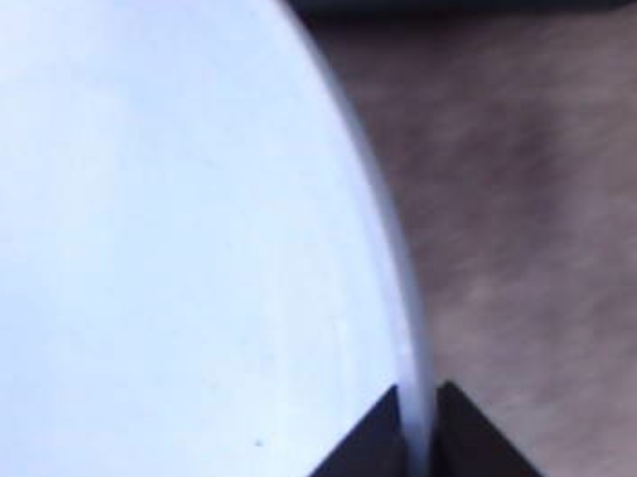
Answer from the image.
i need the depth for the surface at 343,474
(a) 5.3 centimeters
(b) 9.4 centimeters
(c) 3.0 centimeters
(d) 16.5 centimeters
b
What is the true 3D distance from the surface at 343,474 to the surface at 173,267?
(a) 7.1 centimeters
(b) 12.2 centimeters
a
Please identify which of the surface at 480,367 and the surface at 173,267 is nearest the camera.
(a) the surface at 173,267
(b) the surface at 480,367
a
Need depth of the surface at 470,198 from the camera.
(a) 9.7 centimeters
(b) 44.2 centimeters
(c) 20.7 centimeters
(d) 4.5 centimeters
c
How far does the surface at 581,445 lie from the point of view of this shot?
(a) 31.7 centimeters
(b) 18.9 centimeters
b
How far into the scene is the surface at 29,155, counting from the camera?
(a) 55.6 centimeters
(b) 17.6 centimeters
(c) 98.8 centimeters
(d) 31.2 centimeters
b
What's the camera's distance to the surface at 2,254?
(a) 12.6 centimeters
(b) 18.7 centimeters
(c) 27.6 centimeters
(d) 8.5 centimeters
b
